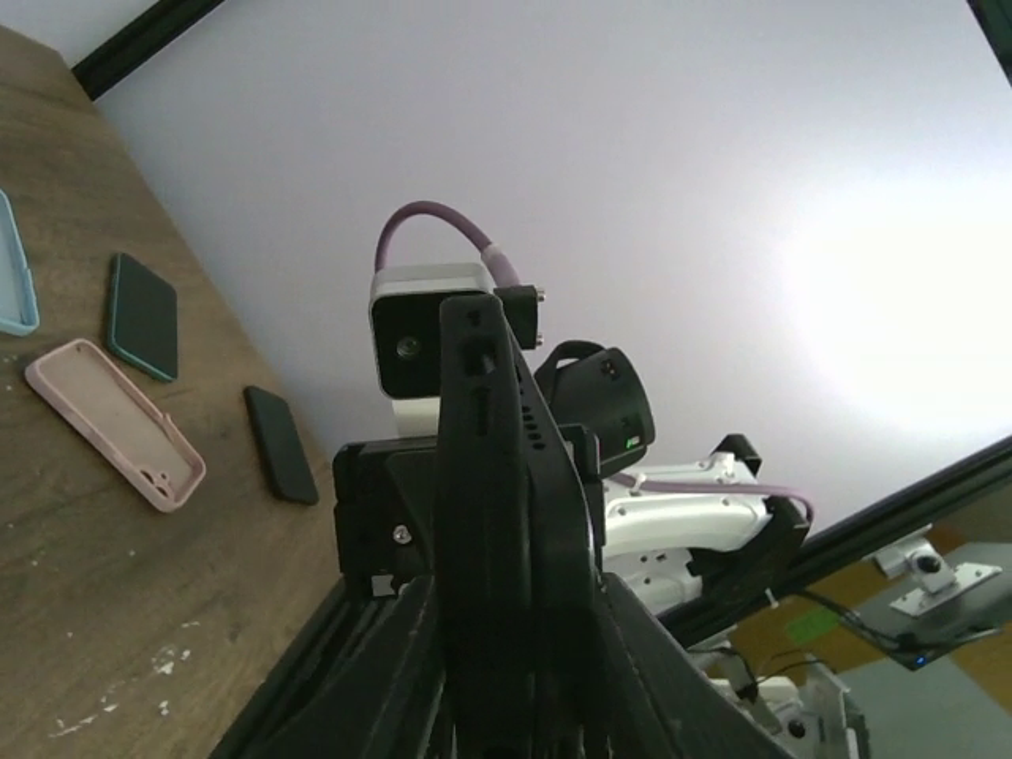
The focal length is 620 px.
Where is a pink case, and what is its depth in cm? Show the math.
Position in the image: (75, 378)
Endpoints: (50, 353), (191, 491)
Size in the image = √((191 − 50)² + (491 − 353)²) = 197 px
Real size ≈ 15.5 cm
Distance from the camera = focal length × real size ÷ size in the image = 620 × 15.5 ÷ 197 = 48.8 cm
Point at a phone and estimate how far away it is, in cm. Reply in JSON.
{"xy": [279, 443], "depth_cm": 69.6}
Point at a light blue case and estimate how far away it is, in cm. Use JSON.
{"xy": [19, 309], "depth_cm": 47.3}
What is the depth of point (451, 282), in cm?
20.9
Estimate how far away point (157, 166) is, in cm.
81.0
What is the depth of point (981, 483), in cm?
78.3
